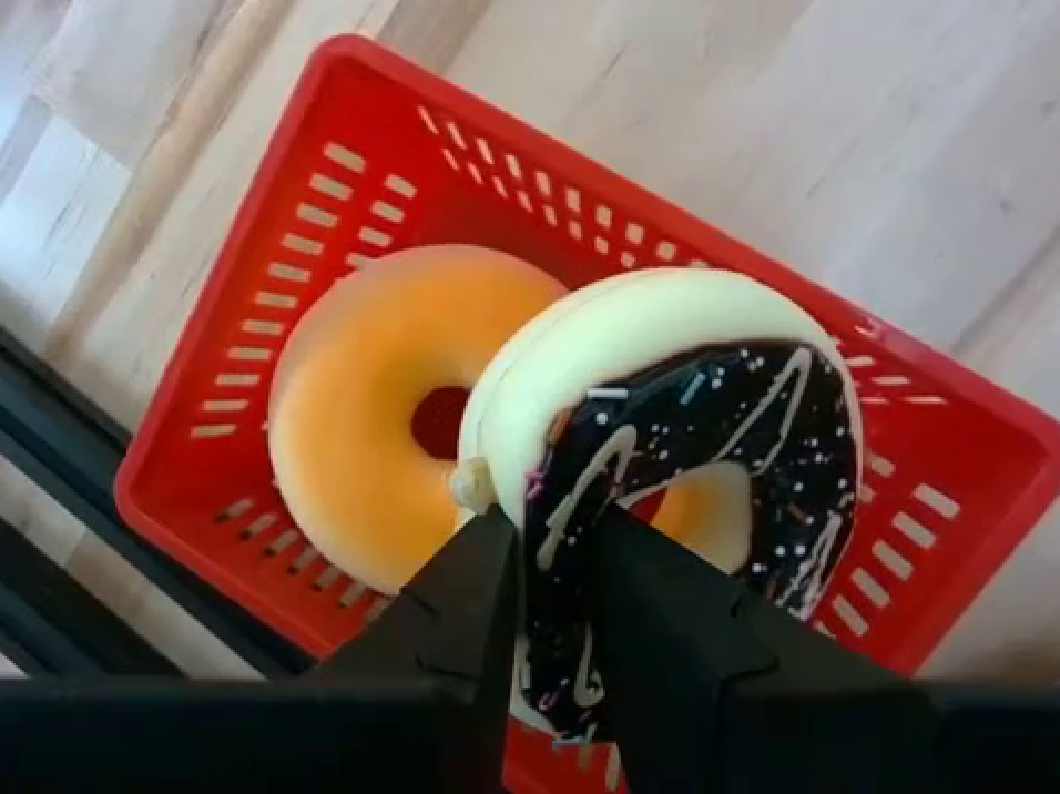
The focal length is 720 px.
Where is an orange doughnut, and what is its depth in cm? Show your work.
Pixel: (400, 336)
Opposite edges: (317, 546), (459, 245)
Apparent size = √((459 − 317)² + (546 − 245)²) = 333 px
Real size ≈ 7.3 cm
Depth = focal length × real size ÷ apparent size = 720 × 7.3 ÷ 333 = 15.8 cm
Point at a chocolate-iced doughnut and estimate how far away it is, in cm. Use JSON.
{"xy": [681, 371], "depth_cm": 9.5}
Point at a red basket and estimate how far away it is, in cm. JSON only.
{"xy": [400, 165], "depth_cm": 16.4}
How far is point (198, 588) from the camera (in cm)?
20.2
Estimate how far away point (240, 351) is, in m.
0.161
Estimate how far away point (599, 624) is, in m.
0.095
